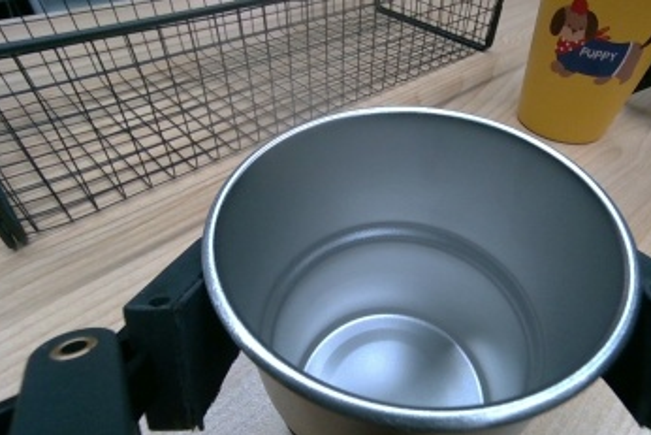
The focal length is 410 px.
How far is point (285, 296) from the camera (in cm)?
10.0
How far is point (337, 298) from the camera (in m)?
0.121
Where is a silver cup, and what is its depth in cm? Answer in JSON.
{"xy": [416, 283], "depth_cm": 12.3}
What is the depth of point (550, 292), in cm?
8.6
